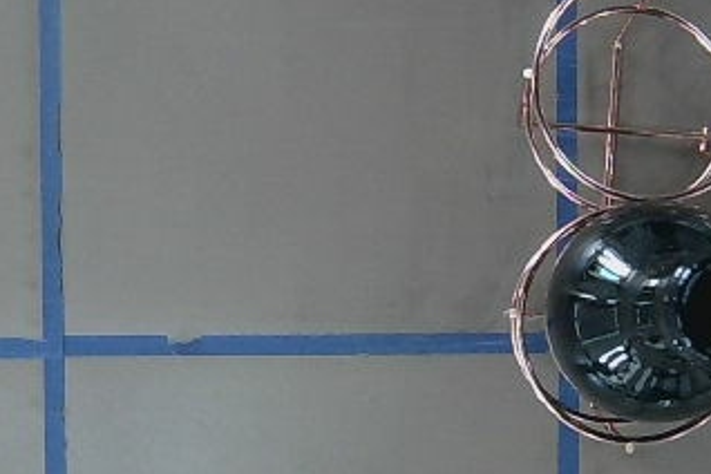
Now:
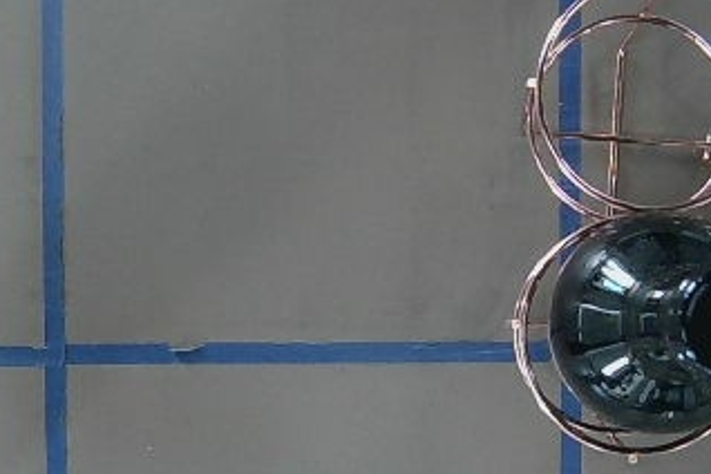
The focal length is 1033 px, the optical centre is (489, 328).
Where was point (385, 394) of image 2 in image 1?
[383, 385]
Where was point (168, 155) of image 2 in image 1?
[166, 147]
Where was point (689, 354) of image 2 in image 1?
[685, 341]
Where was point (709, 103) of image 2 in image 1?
[706, 95]
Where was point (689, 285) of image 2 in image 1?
[685, 272]
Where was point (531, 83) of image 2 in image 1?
[527, 74]
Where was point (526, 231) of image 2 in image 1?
[523, 222]
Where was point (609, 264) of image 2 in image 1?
[605, 254]
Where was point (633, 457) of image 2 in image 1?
[630, 446]
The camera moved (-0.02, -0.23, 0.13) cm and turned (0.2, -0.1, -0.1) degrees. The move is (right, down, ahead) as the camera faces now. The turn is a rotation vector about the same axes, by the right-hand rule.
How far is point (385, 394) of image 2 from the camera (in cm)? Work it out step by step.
In image 1: (383, 385)
Lens distortion: small
Without the rotation = (383, 385) rotated by (-0.2, 0.1, 0.1) degrees = (385, 388)
Parallax in y = 388 - 394 = -6 px, too small to triangulate
Depth by eye ≈ 48.7 cm
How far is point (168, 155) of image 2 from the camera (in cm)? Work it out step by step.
In image 1: (166, 147)
Lens distortion: small
Without the rotation = (166, 147) rotated by (-0.2, 0.1, 0.1) degrees = (168, 150)
Parallax in y = 150 - 155 = -5 px, too small to triangulate
Depth by eye ≈ 48.3 cm
